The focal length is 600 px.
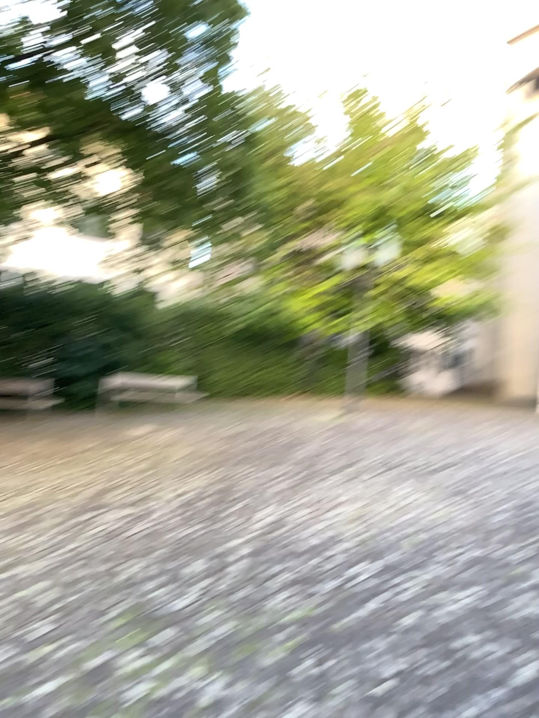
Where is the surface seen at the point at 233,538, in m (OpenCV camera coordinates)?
(-0.25, 1.31, 4.18)

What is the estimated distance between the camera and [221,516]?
186 inches

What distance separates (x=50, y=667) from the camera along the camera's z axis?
247 cm

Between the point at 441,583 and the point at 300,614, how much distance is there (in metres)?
0.94

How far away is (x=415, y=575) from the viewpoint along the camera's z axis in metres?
3.54

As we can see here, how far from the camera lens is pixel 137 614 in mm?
2973

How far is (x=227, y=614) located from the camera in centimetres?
297

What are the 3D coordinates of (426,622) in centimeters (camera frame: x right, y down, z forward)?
(77, 133, 291)

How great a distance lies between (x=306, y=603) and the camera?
311 cm

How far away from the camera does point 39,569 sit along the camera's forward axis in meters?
3.55

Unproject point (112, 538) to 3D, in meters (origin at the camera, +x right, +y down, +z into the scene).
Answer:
(-1.08, 1.30, 4.13)

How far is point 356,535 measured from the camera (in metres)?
4.27

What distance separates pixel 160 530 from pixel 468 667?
2.46 metres

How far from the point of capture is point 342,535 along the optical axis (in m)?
4.27
